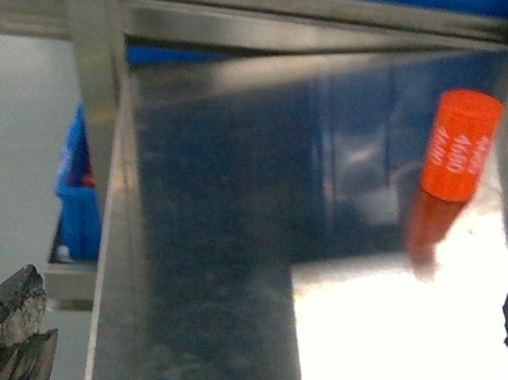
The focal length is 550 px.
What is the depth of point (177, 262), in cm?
39.6
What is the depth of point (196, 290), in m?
0.372
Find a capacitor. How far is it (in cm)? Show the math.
Location: (458, 146)
Opposite edges: (441, 199), (476, 90)
Size in the image = sqrt((476 - 441)^2 + (199 - 90)^2) = 114 px
True size: about 9.4 cm
Depth = focal length * true size / size in the image = 550 * 9.4 / 114 = 45.4 cm
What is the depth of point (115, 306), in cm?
36.0
